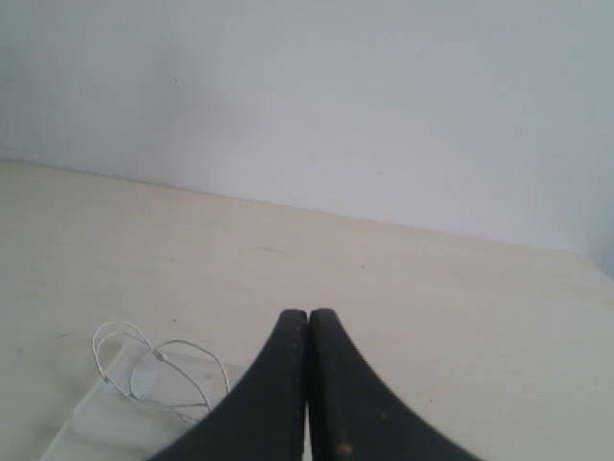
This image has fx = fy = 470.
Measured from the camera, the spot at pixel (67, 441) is 12 in away.
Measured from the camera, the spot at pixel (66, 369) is 15 in away.
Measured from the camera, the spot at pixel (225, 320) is 18 in away.
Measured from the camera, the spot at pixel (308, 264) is 23 in away.
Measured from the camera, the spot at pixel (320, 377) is 3 in away.
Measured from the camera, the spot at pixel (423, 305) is 21 in away.
